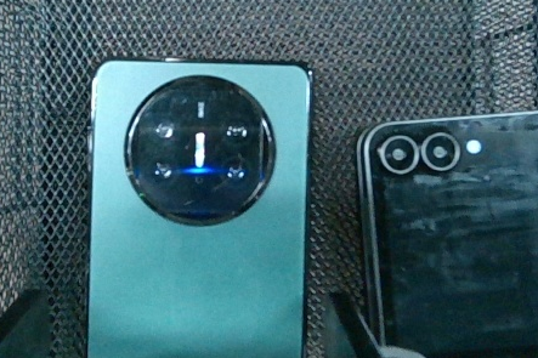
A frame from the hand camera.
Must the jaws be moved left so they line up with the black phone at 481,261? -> Nope
